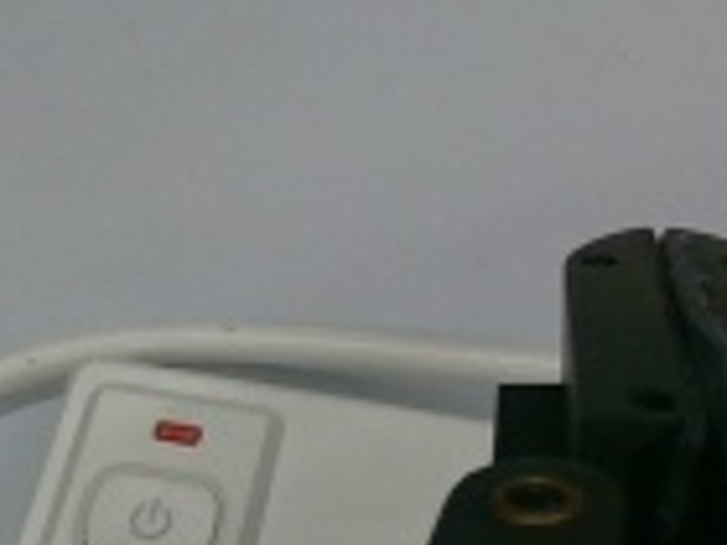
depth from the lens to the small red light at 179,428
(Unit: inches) Around 7.0 in
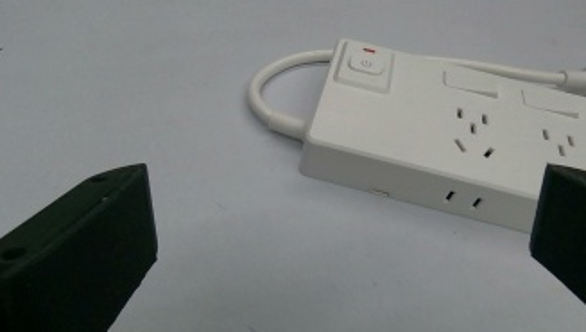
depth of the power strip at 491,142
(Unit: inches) Around 7.1 in
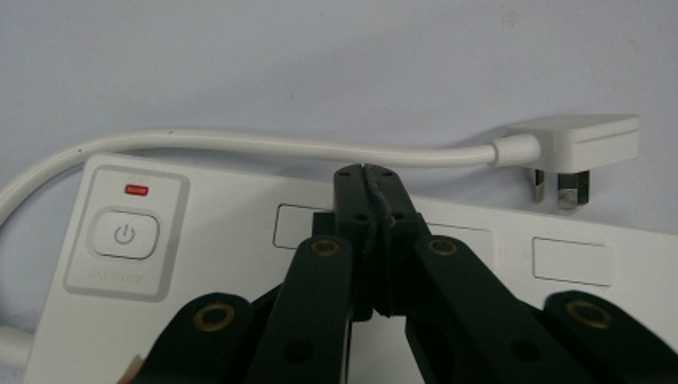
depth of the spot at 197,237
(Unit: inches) Around 4.2 in
